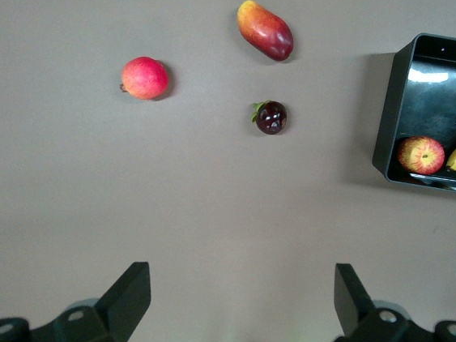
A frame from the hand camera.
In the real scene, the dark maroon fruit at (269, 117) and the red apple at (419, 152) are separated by 0.273 m, point to point.
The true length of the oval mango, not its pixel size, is 0.114 m.
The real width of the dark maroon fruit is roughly 0.063 m.
